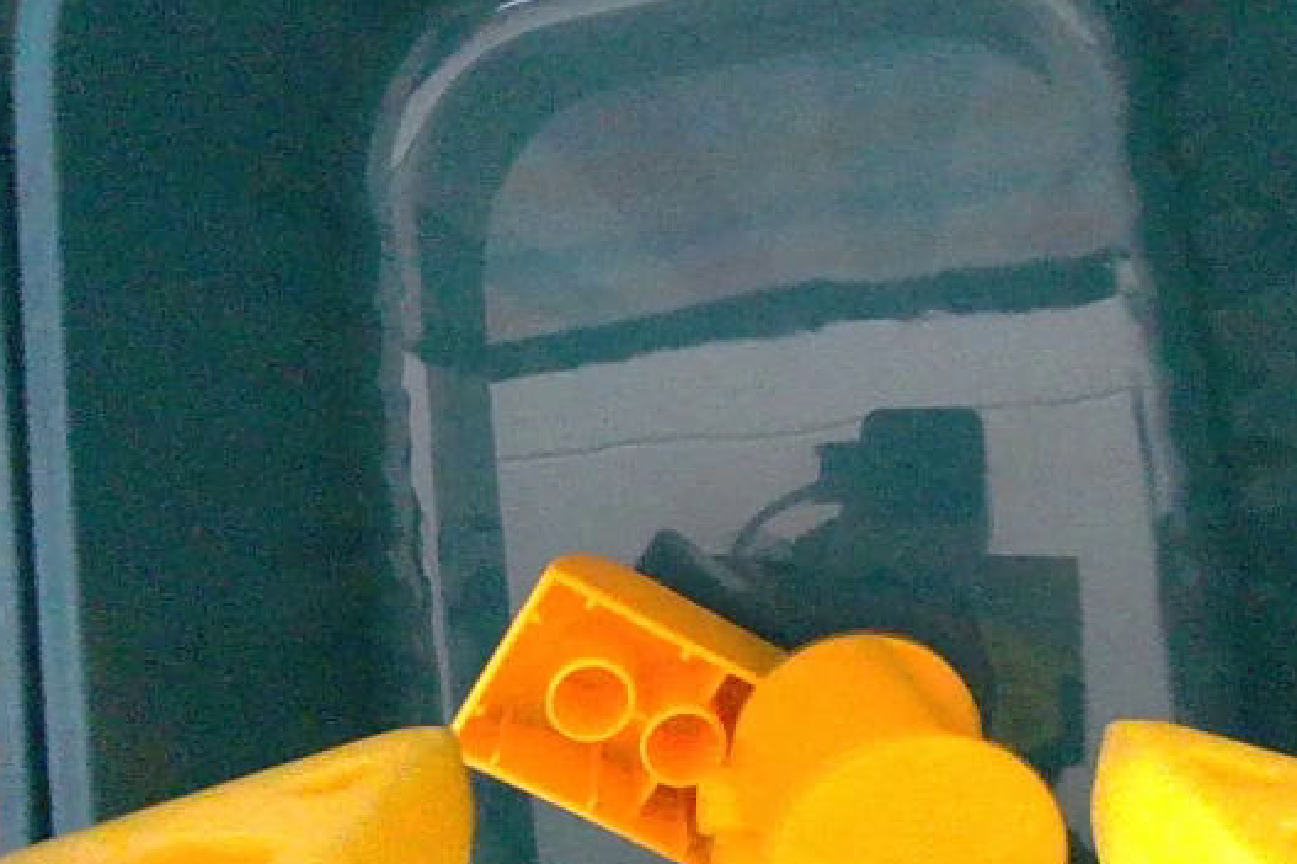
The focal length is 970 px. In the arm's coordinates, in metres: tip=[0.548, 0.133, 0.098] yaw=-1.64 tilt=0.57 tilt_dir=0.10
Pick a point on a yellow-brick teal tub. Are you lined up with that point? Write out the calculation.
Yellow-brick teal tub: at (210, 311)
Going straight down, the gripper lands at: (806, 705)
Error right in the image ≈ -0.089 m
Error up in the image ≈ 0.056 m
Image right, in the arm's axes = (cos(yaw), sin(yaw)) = (cos(-1.64), sin(-1.64)) = (-0.069, -0.998)
Image up, in the arm's axes = (-sin(yaw), cos(yaw)) = (0.998, -0.069)
Move = error right × image right + error up × image up = -0.089 × (-0.069, -0.998) + 0.056 × (0.998, -0.069) = (0.062, 0.085) m
New position = tip + move = (0.548, 0.133) + (0.062, 0.085) = (0.610, 0.218) m
Distance to move = √(0.062² + 0.085²) = 0.105 m
Lined up (within 0.02 m)? 0.105 ≥ 0.02, so no
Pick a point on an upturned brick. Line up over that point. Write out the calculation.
Upturned brick: at (616, 690)
Going straight down, the gripper lands at: (806, 705)
Error right in the image ≈ -0.029 m
Error up in the image ≈ 0.000 m
Image right, in the arm's axes = (cos(yaw), sin(yaw)) = (cos(-1.64), sin(-1.64)) = (-0.069, -0.998)
Image up, in the arm's axes = (-sin(yaw), cos(yaw)) = (0.998, -0.069)
Move = error right × image right + error up × image up = -0.029 × (-0.069, -0.998) + 0.000 × (0.998, -0.069) = (0.002, 0.029) m
New position = tip + move = (0.548, 0.133) + (0.002, 0.029) = (0.550, 0.162) m
Distance to move = √(0.002² + 0.029²) = 0.029 m
Lined up before the move (within 0.02 m)? 0.029 ≥ 0.02, so no
